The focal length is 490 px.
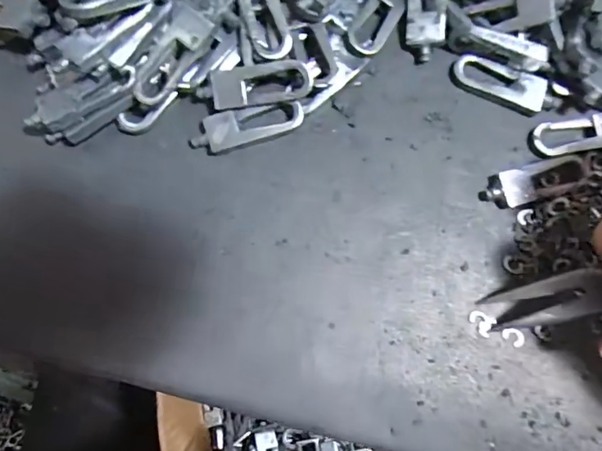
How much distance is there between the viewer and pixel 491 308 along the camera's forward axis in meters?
0.192

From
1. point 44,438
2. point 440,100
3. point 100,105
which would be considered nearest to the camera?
point 100,105

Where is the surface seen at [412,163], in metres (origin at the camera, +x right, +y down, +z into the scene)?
(0.045, -0.025, 0.199)

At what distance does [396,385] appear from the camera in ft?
0.607

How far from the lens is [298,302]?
190mm

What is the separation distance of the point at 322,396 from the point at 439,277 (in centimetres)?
6.5

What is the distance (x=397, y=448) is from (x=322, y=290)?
0.065 meters

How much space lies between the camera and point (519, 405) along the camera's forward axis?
18.7 centimetres

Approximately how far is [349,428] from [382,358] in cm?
2.9

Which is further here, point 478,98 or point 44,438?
point 44,438

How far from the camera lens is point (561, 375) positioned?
19.0 cm

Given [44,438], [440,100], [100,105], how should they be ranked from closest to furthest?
[100,105]
[440,100]
[44,438]

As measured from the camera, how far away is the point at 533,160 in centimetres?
20.0

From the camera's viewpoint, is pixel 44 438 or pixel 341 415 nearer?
pixel 341 415

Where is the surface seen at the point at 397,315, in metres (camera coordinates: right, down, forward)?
(0.037, 0.035, 0.189)

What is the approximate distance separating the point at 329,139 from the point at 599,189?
0.360 feet

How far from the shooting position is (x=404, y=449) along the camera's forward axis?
0.602 feet

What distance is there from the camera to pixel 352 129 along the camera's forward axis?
7.84 inches

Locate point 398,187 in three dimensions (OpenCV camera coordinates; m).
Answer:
(0.039, -0.016, 0.197)

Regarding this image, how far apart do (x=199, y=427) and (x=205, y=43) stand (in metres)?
0.284

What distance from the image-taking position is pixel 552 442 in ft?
0.609

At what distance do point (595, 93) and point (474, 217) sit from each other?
0.069 m

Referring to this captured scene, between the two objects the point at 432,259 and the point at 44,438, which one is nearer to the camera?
the point at 432,259
